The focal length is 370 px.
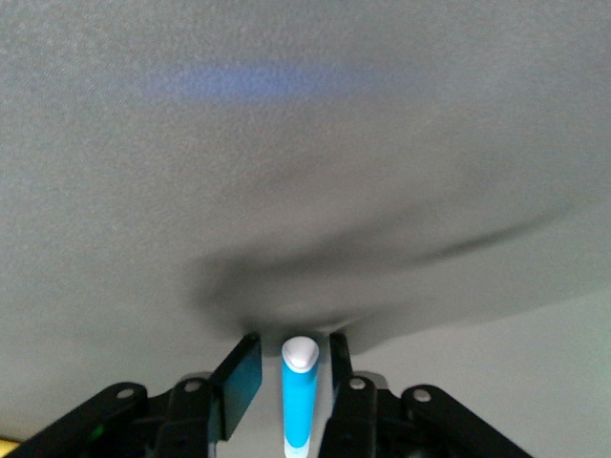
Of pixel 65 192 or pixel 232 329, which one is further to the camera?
pixel 232 329

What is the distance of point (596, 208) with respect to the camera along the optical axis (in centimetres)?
11.3

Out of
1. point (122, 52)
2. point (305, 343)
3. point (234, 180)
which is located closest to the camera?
point (122, 52)

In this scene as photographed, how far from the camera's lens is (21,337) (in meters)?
0.14

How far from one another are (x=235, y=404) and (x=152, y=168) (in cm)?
8.7

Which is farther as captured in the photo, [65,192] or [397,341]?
[397,341]

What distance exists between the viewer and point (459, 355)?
0.568ft

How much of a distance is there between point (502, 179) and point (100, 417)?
13.1 cm

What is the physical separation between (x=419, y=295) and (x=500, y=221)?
0.04m

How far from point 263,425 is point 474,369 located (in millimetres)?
125

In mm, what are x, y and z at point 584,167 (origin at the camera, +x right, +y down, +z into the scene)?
(77, -18, 102)

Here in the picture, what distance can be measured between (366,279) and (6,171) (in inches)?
4.29

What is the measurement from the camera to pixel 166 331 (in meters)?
0.14

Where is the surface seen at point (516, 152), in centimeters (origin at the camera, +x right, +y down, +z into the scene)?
(5.6, -2.1, 9.8)

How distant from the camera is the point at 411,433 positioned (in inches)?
4.03

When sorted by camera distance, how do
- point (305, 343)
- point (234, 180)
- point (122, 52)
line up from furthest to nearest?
point (305, 343) → point (234, 180) → point (122, 52)

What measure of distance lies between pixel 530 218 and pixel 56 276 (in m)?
0.15

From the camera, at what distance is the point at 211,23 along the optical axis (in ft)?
0.24

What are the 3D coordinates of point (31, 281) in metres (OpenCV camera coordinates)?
(-0.092, 0.017, 0.121)

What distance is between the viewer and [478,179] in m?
0.10

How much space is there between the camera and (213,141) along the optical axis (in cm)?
9.0

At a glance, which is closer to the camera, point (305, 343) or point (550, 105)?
point (550, 105)

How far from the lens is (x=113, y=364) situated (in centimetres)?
16.1
